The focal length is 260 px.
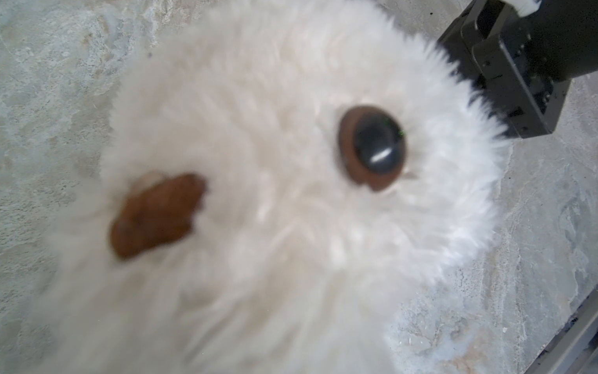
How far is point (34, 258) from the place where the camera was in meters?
0.168

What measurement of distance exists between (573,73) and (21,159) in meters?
0.359

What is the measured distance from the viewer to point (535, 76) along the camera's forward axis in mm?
156

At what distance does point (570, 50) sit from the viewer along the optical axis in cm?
14.7

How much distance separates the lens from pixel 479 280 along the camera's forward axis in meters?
0.268

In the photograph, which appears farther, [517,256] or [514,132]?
[517,256]

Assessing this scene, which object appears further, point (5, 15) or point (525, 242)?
point (525, 242)

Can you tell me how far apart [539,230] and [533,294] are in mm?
63

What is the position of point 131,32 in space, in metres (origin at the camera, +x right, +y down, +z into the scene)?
(-0.155, -0.134, 0.226)

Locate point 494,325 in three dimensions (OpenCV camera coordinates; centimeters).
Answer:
(17.7, 11.8, 26.2)

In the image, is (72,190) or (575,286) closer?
(72,190)

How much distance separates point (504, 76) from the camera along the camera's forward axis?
0.150 m

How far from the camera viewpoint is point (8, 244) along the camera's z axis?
165 mm

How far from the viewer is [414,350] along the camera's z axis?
23.4 cm

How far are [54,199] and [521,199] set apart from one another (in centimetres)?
43.6

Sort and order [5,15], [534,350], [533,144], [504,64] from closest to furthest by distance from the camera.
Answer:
[504,64] → [5,15] → [534,350] → [533,144]

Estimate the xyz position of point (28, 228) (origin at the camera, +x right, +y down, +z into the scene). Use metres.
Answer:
(-0.197, 0.028, 0.171)

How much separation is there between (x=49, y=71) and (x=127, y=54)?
2.45 inches

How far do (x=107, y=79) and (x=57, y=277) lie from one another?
15.3 centimetres

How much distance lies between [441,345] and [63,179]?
336 millimetres

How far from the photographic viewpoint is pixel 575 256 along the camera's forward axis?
0.308 m

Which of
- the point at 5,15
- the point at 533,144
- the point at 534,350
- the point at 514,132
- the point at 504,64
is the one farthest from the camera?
the point at 533,144

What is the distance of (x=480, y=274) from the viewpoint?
270 millimetres
